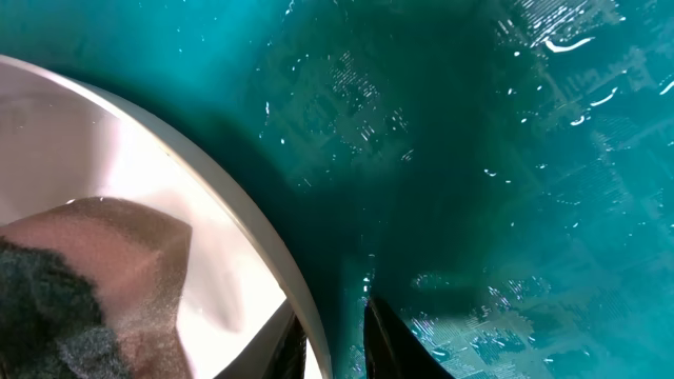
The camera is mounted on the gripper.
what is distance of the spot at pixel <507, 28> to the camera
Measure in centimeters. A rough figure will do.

Maybe 7 centimeters.

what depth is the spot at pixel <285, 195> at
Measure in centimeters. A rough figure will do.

Around 9 centimeters.

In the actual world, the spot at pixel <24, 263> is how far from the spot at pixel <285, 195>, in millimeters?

About 74 millimeters apart.

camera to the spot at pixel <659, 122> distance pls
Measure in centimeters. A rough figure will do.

I'd say 7 centimeters.

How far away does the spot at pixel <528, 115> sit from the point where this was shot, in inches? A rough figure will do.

Around 3 inches.

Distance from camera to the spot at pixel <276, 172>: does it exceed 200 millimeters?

no

